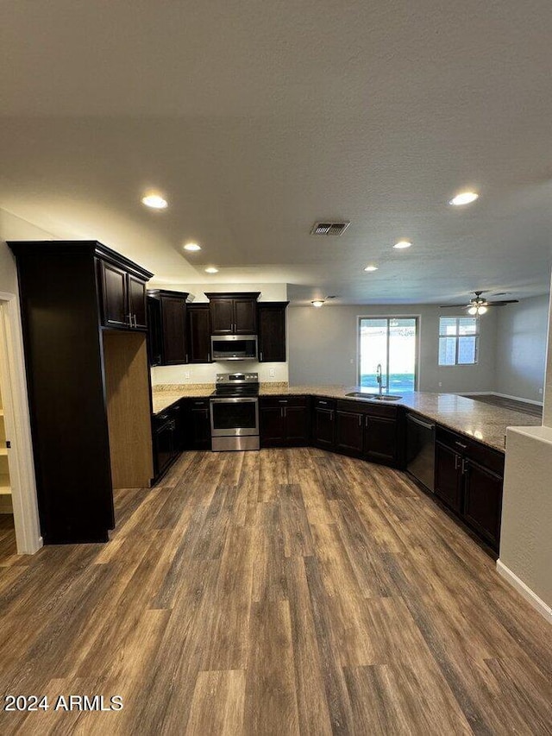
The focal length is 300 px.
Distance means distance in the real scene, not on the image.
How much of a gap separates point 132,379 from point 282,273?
254 cm

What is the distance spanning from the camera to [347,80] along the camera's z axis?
1.18m

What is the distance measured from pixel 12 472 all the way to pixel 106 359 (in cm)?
143

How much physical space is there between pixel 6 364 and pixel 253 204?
2.26m

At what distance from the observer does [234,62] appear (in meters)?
1.10

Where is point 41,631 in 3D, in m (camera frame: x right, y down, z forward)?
(-1.39, 1.56, 1.80)

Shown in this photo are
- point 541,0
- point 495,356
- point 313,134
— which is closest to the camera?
point 541,0

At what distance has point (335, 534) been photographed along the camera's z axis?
2.64 meters

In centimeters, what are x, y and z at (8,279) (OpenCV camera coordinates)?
(-204, -68, 232)

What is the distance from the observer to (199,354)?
5.06 m

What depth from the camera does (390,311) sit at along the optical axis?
888cm

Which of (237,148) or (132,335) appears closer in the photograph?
(237,148)

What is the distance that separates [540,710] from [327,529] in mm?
1540

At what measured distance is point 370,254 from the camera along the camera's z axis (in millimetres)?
3516

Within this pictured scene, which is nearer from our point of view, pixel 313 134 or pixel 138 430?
pixel 313 134

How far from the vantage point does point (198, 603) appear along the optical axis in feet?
6.45

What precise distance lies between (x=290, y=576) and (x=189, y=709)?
930mm

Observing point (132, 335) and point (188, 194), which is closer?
point (188, 194)

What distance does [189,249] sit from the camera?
3.24 meters

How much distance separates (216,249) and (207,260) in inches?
17.0

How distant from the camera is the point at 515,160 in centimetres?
170

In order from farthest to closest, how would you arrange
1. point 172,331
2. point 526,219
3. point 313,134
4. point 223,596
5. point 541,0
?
point 172,331, point 526,219, point 223,596, point 313,134, point 541,0

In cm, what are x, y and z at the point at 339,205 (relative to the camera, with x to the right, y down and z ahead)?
(47, -120, 225)
